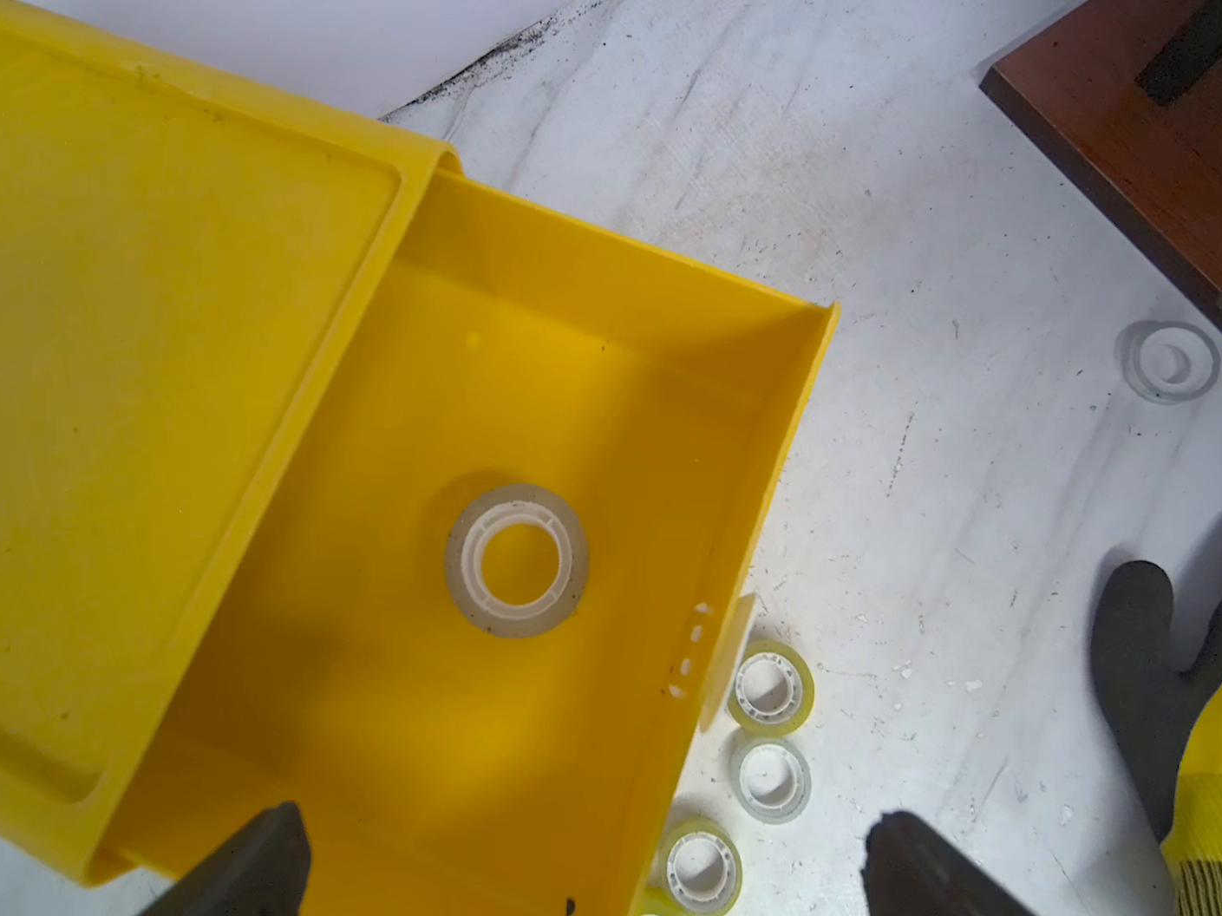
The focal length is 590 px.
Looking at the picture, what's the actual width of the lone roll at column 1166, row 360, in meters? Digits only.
0.058

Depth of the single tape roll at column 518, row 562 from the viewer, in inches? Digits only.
7.8

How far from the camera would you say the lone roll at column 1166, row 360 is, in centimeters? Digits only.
36.1

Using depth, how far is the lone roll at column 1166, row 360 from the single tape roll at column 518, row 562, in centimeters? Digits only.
42.7

